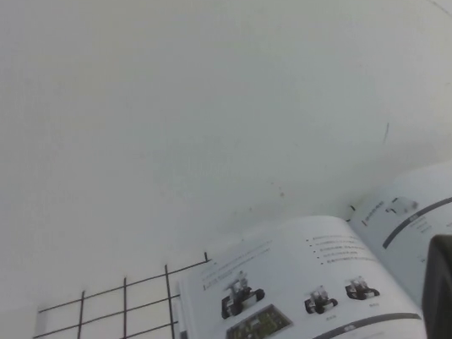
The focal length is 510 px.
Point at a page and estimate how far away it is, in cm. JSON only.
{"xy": [304, 280], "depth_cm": 48.7}
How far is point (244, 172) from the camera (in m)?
0.57
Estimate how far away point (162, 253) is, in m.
0.59
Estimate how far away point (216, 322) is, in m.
0.49
